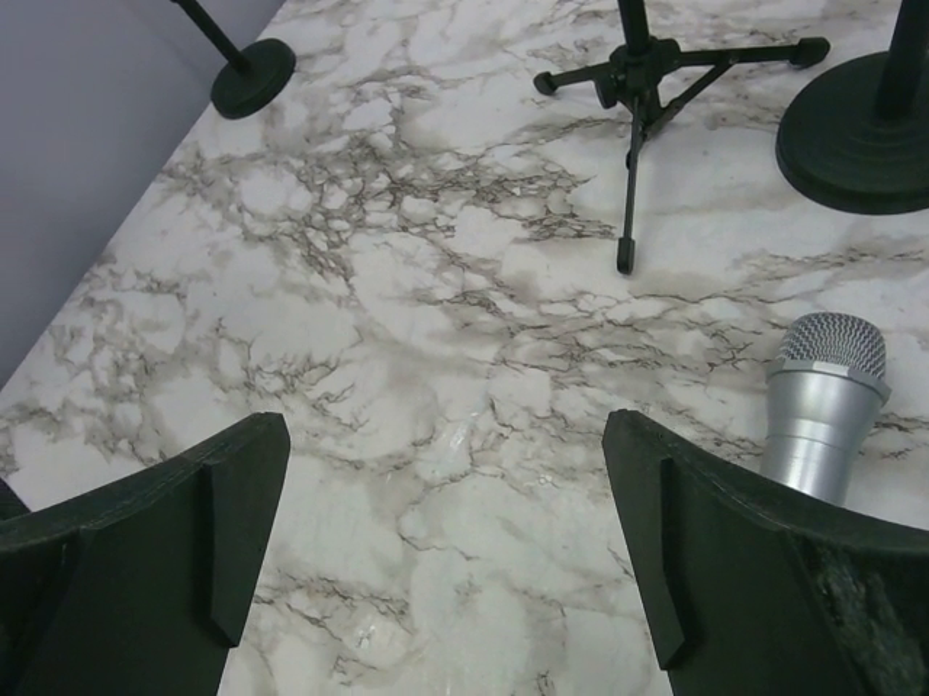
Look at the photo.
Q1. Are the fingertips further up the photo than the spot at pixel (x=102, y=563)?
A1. Yes.

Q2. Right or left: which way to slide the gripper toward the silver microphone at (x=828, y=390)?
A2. Aligning the TCP with the silver microphone at (x=828, y=390) requires a shift to the right.

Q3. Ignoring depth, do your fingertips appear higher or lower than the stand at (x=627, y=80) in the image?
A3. In the image, the fingertips appear lower than the stand at (x=627, y=80).

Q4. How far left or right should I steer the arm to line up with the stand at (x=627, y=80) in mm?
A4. The lateral offset of the stand at (x=627, y=80) from the gripper fingertips is 103 mm to the right.

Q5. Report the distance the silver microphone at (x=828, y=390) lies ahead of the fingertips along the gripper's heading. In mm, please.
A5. For the fingertips to be even with the silver microphone at (x=828, y=390), the arm must advance 62 mm.

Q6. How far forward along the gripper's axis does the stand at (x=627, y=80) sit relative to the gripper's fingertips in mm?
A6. Along the tool axis, the stand at (x=627, y=80) sits beyond the tool tip by 260 mm.

